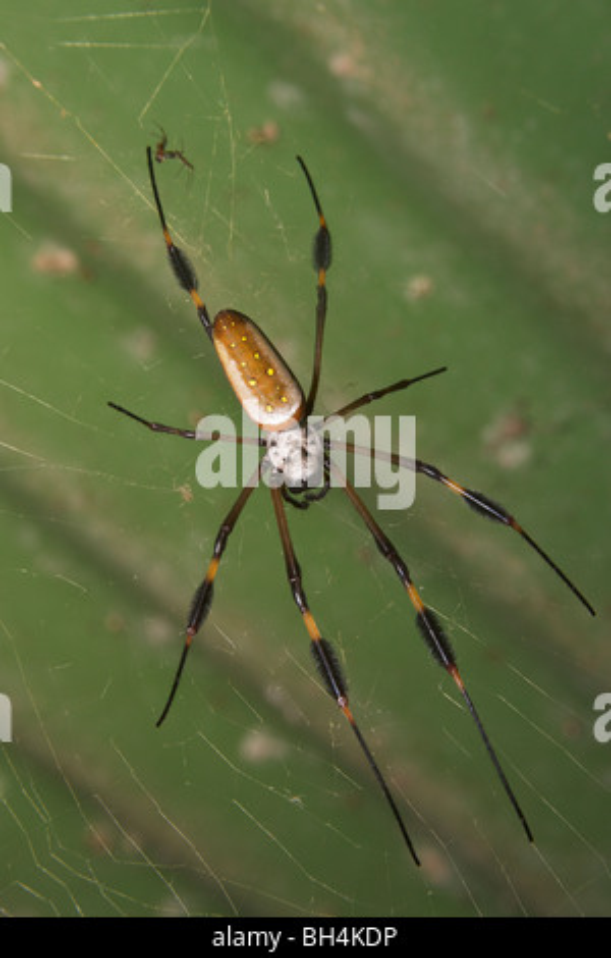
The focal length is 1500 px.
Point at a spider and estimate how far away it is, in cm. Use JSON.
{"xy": [292, 490], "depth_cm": 21.1}
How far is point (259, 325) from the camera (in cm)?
20.0
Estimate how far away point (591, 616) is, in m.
0.203
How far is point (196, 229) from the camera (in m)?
0.198
